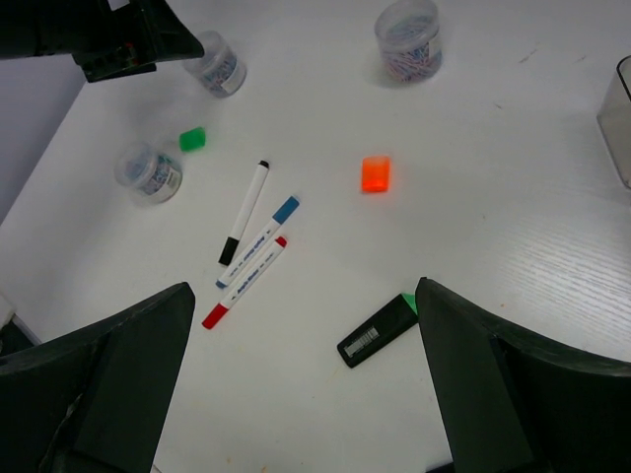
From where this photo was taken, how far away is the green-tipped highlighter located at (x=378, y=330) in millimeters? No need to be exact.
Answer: 320 millimeters.
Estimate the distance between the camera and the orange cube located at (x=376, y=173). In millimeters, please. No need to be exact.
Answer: 369 millimeters.
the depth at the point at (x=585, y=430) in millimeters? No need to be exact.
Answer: 56 millimeters.
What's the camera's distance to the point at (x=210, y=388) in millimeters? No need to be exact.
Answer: 382 millimeters.
